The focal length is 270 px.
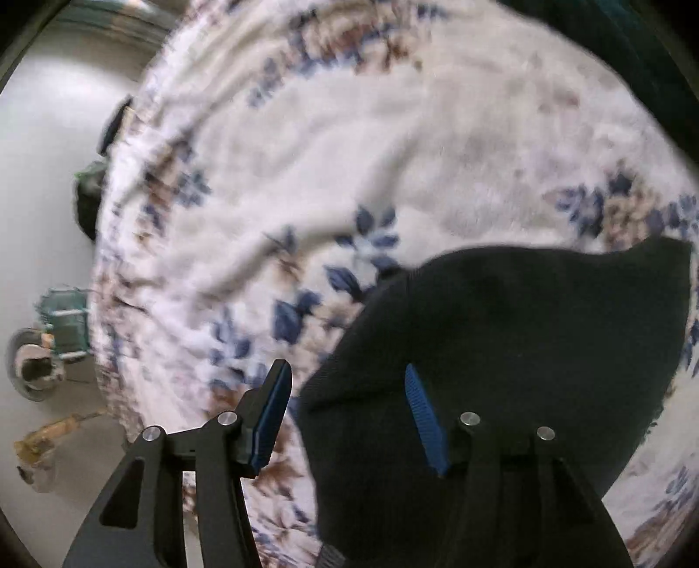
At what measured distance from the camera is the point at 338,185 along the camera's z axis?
0.711 ft

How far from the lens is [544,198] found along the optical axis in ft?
0.493

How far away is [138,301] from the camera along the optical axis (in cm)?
38.8

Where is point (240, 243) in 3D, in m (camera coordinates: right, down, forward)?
(-0.111, -0.054, 0.262)

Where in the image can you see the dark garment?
(503, 350)

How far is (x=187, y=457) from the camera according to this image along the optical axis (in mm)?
60

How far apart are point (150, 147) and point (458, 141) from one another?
1.753 feet

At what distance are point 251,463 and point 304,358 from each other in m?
0.179

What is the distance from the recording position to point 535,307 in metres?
0.145

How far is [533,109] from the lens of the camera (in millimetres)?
141

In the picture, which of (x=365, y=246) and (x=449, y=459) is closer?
(x=449, y=459)

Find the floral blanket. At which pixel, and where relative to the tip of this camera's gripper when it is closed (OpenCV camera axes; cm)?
[350, 153], offset (0.1, -15.9, 8.2)

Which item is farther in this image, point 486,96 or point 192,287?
point 192,287

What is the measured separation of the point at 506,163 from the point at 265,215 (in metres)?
0.220

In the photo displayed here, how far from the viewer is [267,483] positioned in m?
0.279

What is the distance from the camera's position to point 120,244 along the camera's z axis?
42.8cm

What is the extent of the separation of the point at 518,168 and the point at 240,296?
282mm

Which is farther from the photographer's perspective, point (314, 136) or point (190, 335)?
point (190, 335)

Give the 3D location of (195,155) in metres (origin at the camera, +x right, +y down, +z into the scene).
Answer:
(-0.217, -0.198, 0.302)
